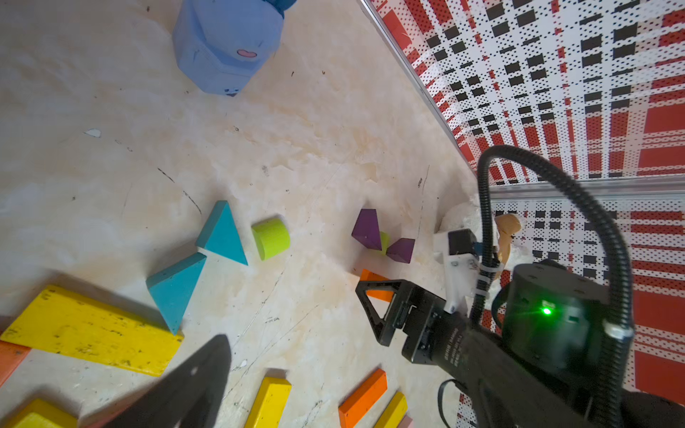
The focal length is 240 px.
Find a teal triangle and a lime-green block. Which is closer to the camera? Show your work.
Teal triangle: pixel (172, 283), depth ≈ 17.9 cm
Lime-green block: pixel (272, 237), depth ≈ 24.6 cm
Comparison: 17.9 < 24.6
Closer: teal triangle
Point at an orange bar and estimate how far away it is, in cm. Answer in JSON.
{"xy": [372, 390], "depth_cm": 36.2}
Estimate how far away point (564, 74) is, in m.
0.417
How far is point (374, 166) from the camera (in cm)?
38.1
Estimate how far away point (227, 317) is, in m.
0.233
